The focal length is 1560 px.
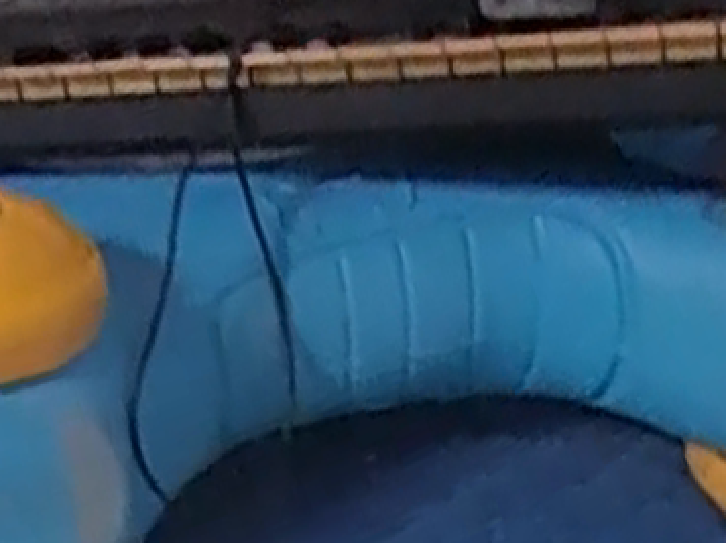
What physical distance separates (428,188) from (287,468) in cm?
15.2

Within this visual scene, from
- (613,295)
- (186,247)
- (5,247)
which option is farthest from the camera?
(613,295)

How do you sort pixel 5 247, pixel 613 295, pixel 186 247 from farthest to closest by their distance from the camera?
pixel 613 295
pixel 186 247
pixel 5 247

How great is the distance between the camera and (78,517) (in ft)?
2.182

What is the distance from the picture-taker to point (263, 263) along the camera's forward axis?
741 mm

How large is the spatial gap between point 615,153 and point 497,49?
0.084 metres

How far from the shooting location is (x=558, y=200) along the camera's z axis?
74.5 centimetres

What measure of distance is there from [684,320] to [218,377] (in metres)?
0.225

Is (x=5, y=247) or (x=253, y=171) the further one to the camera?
(x=253, y=171)

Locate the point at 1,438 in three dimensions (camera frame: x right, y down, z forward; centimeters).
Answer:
(-14.7, 6.8, 62.6)

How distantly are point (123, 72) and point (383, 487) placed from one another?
23.9 centimetres

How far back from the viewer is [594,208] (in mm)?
747

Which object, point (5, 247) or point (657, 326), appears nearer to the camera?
point (5, 247)

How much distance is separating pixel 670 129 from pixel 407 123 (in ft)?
0.385

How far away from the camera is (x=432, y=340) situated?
2.506 ft

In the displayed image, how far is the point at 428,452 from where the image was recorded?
0.813 meters

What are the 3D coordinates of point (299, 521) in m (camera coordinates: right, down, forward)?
(-0.030, 0.118, 0.732)

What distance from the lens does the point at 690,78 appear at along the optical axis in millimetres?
686

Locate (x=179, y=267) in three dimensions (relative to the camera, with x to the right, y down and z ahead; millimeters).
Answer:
(-79, -2, 668)

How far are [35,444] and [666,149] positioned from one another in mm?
314

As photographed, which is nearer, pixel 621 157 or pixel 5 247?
pixel 5 247

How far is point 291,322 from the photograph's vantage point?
2.473 feet

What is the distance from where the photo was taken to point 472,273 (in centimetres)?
75.4
